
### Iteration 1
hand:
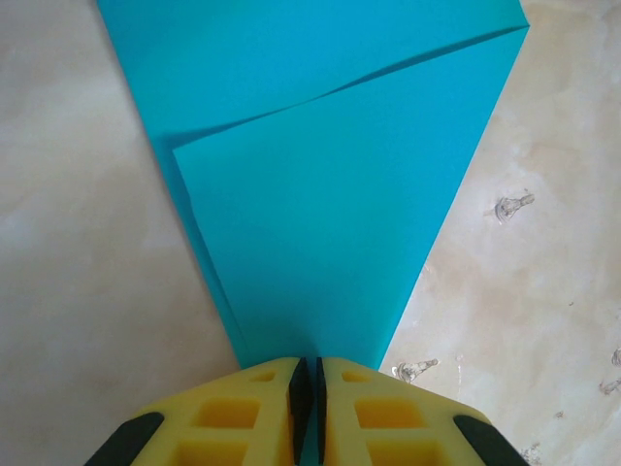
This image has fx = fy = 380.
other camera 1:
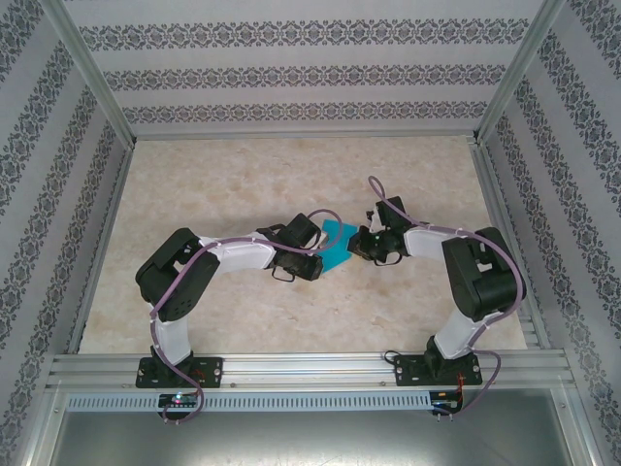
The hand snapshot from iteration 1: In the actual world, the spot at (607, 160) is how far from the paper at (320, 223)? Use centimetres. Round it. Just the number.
10
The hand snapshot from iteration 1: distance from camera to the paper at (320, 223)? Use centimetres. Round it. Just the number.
9

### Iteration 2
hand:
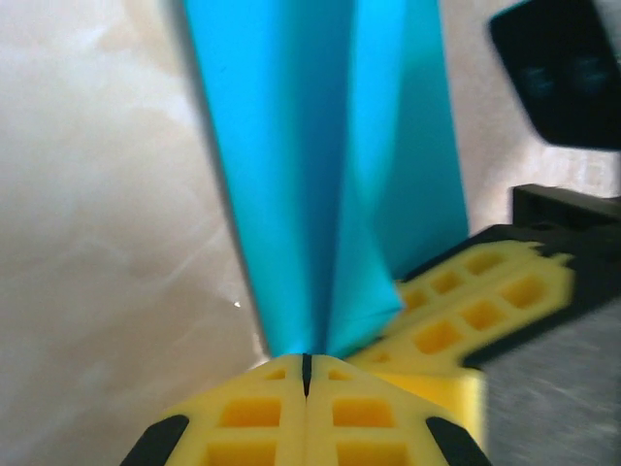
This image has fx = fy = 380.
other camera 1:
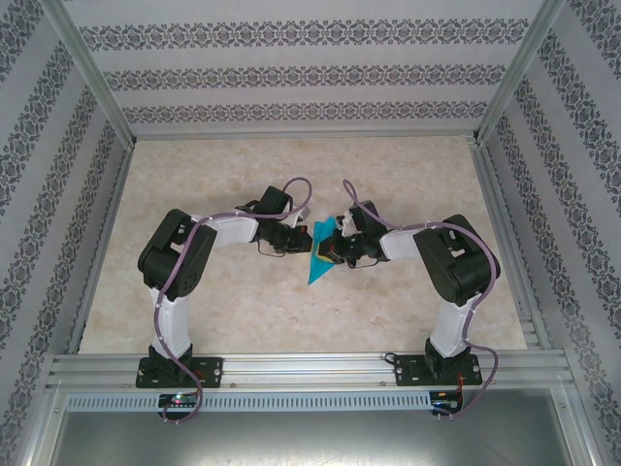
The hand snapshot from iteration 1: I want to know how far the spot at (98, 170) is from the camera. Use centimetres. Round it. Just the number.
8

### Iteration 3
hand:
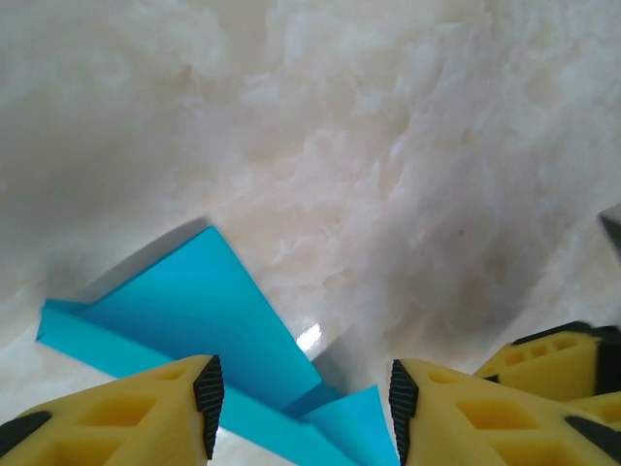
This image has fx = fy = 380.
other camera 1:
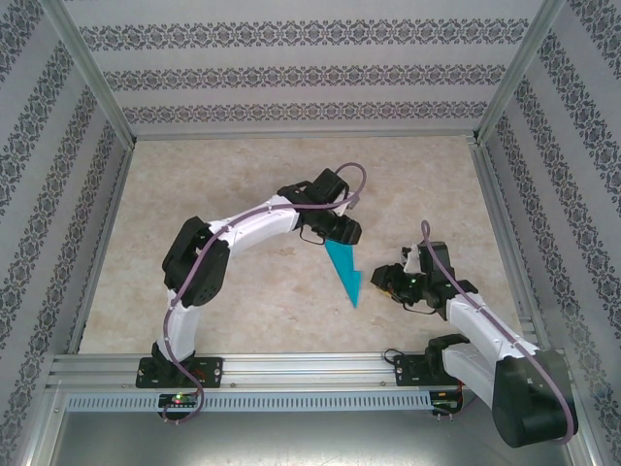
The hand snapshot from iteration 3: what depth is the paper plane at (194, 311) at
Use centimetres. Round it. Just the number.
17
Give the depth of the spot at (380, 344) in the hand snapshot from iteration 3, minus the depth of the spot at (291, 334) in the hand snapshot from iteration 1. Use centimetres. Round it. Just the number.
12
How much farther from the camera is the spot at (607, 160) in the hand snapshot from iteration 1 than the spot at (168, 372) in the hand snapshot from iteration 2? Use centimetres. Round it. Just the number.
3
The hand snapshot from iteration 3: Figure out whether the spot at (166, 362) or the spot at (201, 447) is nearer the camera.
spot at (201, 447)
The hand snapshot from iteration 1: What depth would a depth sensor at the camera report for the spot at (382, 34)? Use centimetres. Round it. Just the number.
9
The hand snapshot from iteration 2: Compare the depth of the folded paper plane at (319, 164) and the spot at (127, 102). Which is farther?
folded paper plane at (319, 164)
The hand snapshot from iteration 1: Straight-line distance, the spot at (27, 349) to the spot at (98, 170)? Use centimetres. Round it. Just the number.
4
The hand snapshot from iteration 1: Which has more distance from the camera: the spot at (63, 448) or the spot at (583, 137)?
spot at (583, 137)
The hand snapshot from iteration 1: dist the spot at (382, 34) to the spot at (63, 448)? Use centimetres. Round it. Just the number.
12
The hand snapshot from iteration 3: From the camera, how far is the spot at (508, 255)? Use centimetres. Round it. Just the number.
26
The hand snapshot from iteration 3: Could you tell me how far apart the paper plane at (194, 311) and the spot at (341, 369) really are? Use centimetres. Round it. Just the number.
9
